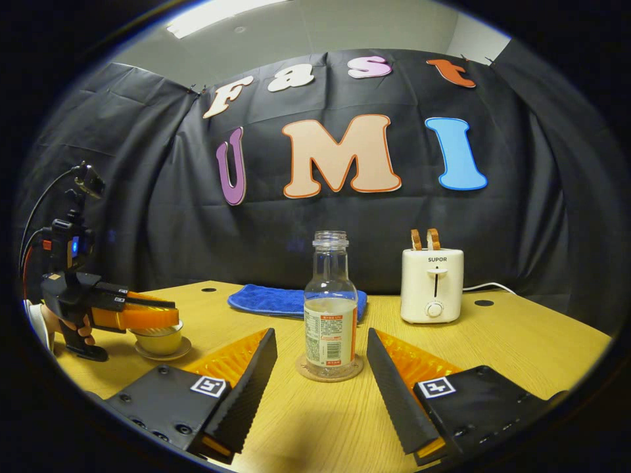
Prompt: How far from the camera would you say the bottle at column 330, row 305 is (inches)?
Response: 8.0in

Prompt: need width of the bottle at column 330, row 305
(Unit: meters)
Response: 0.055m

